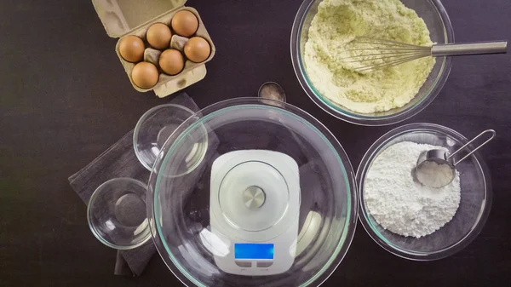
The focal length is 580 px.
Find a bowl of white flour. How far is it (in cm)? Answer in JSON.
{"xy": [421, 203], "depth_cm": 92.0}
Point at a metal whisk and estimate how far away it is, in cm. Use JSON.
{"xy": [409, 52], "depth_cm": 91.2}
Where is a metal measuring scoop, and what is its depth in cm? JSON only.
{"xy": [443, 163], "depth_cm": 92.2}
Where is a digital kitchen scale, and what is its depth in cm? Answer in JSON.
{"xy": [255, 211], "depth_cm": 87.9}
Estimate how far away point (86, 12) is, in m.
0.97
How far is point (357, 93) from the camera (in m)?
0.93
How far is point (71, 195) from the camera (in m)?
0.98
